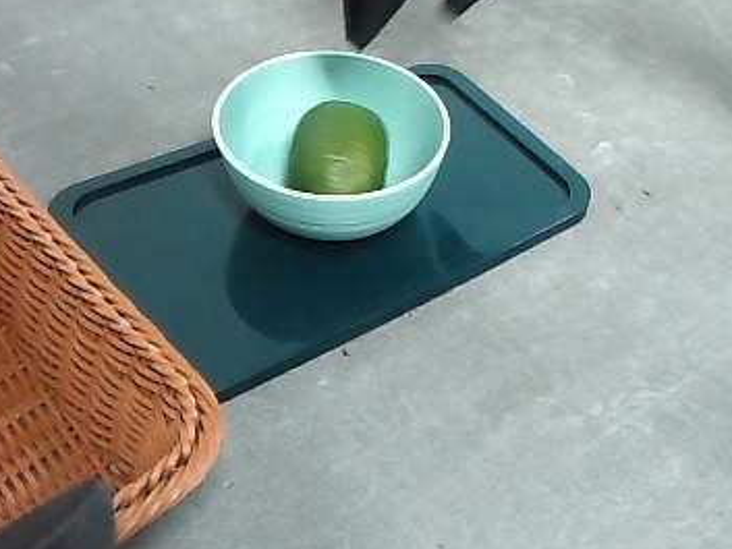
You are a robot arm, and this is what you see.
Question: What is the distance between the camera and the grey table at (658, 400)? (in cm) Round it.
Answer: approximately 44 cm

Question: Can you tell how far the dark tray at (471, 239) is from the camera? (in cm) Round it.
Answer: approximately 51 cm

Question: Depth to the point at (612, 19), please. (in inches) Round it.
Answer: approximately 26 in

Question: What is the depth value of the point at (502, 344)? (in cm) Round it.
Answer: approximately 46 cm

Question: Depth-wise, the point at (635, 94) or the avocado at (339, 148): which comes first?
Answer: the avocado at (339, 148)

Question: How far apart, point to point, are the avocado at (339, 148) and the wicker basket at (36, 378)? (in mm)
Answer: approximately 181 mm

